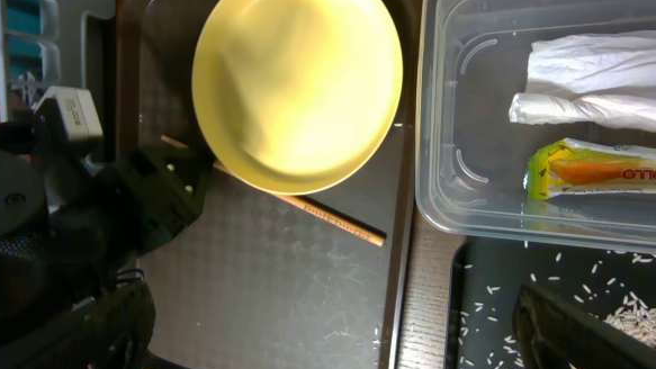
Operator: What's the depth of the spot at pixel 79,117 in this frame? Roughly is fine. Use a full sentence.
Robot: Judging by eye, the spot at pixel 79,117 is 25 centimetres from the camera.
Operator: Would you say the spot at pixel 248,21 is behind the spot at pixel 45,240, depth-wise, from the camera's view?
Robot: yes
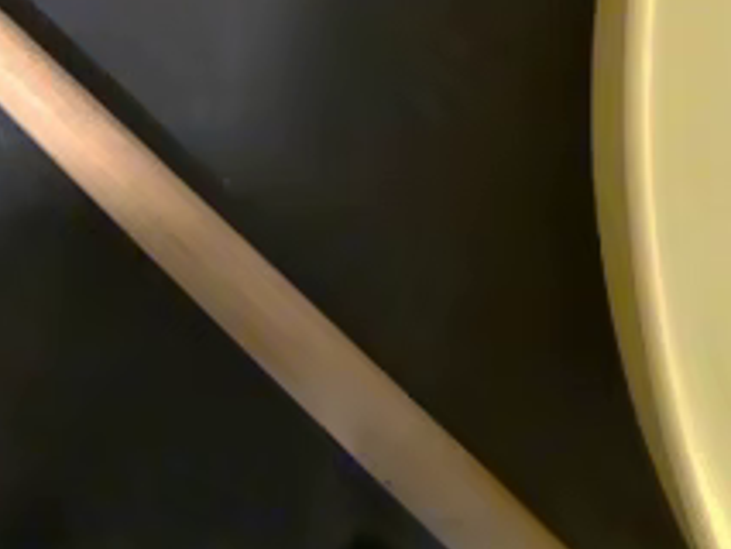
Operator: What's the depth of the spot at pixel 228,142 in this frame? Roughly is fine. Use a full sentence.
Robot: Judging by eye, the spot at pixel 228,142 is 10 centimetres from the camera.
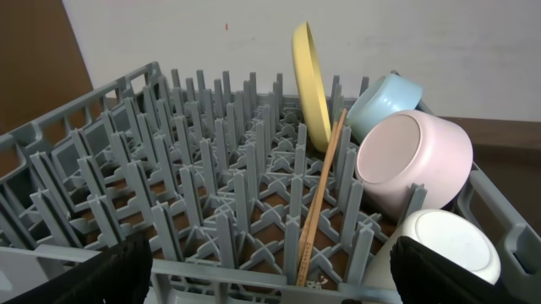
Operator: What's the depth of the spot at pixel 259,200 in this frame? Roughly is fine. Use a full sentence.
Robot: Judging by eye, the spot at pixel 259,200 is 34 centimetres from the camera.
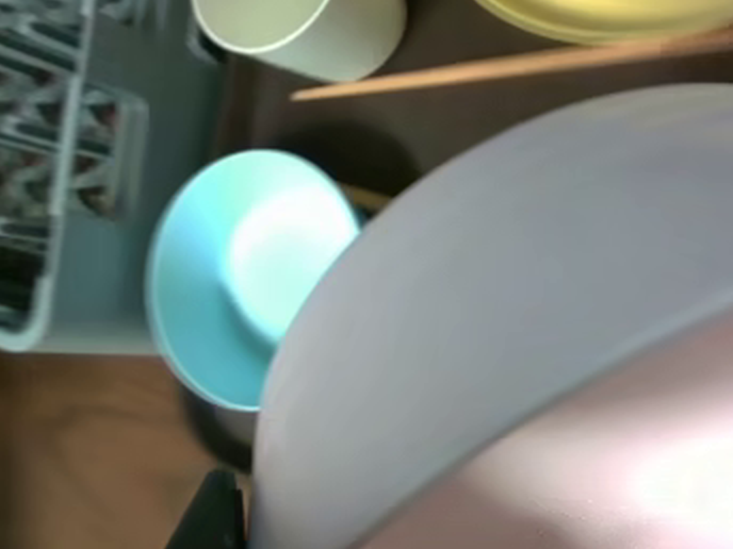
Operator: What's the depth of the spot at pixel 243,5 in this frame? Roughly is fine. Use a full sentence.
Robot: Judging by eye, the spot at pixel 243,5 is 30 centimetres from the camera.
